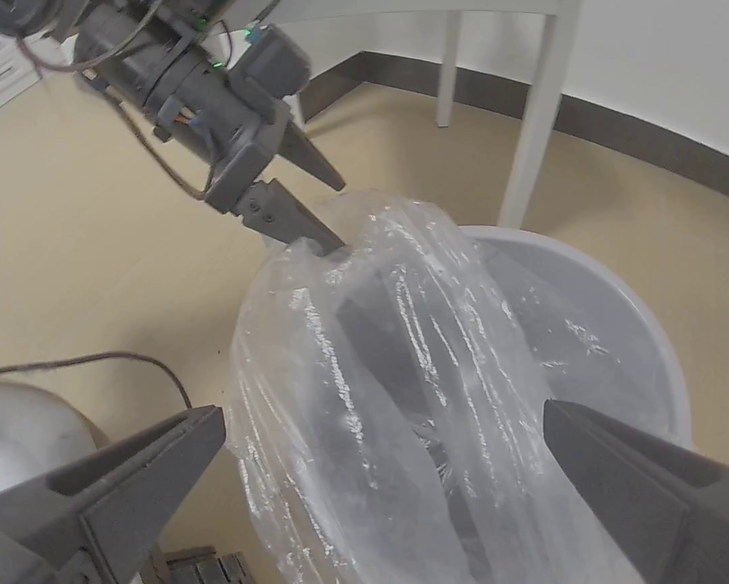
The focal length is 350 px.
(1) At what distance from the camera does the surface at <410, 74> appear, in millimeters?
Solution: Around 775 mm.
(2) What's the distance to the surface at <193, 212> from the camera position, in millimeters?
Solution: About 635 mm.
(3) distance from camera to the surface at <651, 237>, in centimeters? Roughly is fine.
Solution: Close to 50 cm.
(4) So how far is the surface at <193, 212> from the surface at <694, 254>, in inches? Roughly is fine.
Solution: Straight line: 38 in.
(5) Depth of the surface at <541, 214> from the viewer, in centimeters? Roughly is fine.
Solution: 56 cm, roughly.
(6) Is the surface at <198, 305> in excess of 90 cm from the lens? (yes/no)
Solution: no
